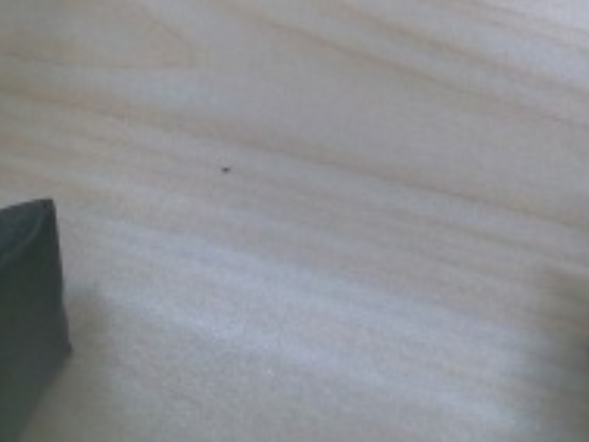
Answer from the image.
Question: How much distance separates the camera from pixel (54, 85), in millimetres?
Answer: ~121 millimeters

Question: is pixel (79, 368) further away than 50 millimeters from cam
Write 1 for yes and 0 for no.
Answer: 1

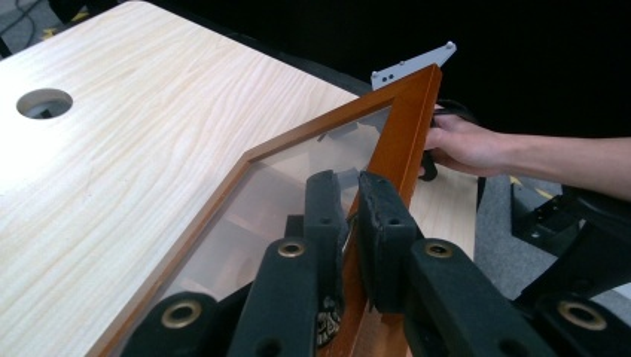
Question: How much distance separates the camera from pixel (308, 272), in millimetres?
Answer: ~65 millimeters

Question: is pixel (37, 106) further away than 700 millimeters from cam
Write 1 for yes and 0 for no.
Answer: 0

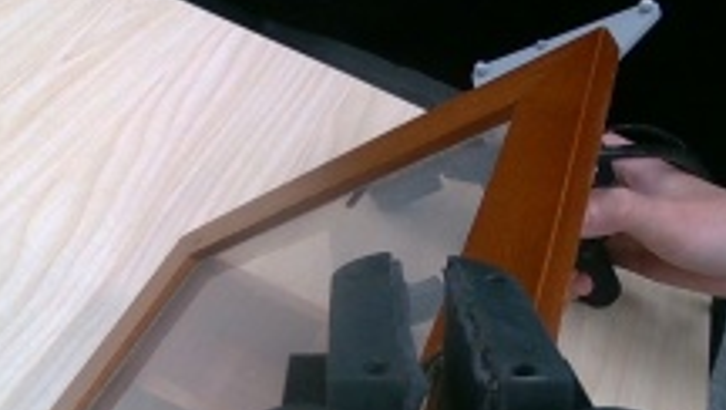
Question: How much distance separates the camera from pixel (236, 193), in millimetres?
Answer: ~415 millimeters

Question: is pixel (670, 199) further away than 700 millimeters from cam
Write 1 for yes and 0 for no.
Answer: 0

